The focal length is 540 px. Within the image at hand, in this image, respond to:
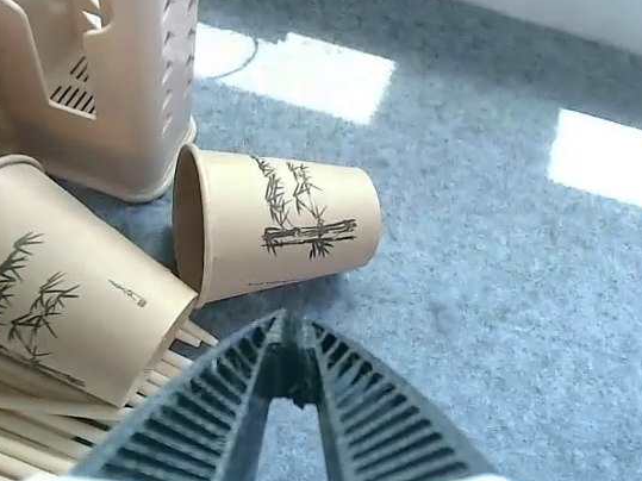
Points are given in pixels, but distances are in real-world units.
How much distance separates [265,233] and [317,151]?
12.2 cm

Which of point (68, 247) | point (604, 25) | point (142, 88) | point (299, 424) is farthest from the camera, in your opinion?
point (604, 25)

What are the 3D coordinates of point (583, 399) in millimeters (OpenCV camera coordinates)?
(141, 85, 290)

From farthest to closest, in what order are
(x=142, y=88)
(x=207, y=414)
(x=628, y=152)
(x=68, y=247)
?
(x=628, y=152)
(x=142, y=88)
(x=68, y=247)
(x=207, y=414)

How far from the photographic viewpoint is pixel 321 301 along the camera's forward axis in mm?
282

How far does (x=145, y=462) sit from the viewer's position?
83 millimetres

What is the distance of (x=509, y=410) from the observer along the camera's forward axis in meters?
0.277

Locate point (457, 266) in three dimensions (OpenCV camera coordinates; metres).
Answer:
(0.081, 0.015, 0.315)

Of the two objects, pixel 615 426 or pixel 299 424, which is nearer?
pixel 299 424

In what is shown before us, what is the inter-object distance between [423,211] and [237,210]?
14.8 centimetres

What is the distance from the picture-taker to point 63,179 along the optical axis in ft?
0.925

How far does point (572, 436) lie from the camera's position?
0.911 ft

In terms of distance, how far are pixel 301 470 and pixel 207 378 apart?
157mm

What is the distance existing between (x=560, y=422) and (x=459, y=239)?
4.41 inches

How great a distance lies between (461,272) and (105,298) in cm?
20.0

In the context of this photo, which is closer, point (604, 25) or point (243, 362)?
point (243, 362)

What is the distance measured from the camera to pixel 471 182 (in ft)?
1.159

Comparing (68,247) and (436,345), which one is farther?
(436,345)

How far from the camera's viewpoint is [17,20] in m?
0.200

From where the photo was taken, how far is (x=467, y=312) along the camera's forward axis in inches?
11.84

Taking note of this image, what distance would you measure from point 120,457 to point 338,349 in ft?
0.153

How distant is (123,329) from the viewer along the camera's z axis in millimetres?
193

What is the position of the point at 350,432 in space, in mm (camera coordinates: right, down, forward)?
(5, 32, 91)
